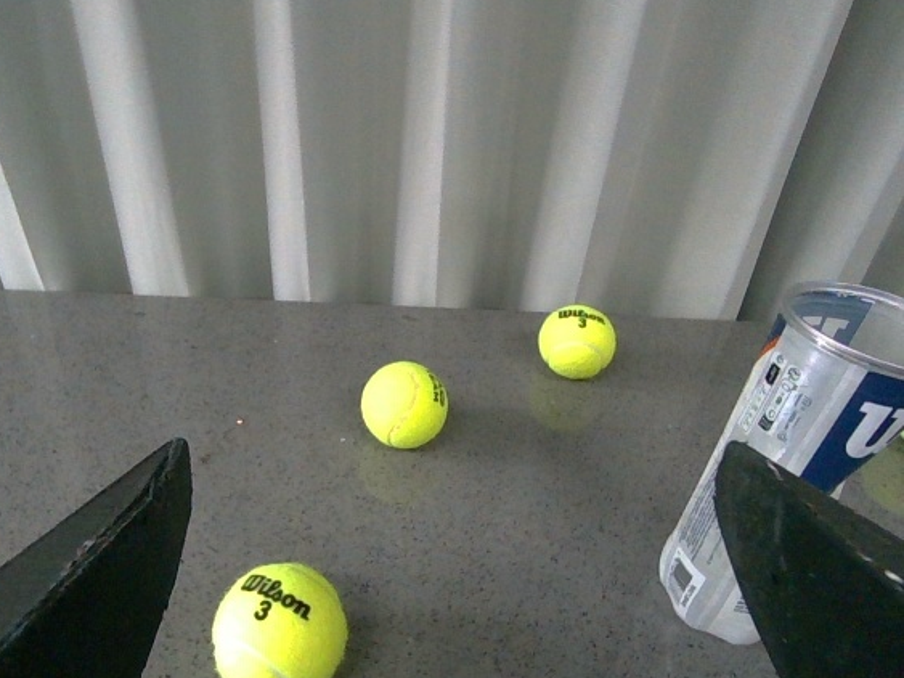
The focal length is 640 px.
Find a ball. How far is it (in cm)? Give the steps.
Location: (280, 633)
Opposite edges: (211, 635), (349, 635)
Size in the image = 349 - 211 = 138 px
True size ~ 6.9 cm
Distance = focal length * true size / size in the image = 640 * 6.9 / 138 = 32.0 cm
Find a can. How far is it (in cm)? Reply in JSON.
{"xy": [800, 452], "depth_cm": 29.7}
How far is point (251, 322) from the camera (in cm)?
66.8
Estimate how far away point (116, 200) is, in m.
0.66
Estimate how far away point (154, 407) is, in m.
0.54
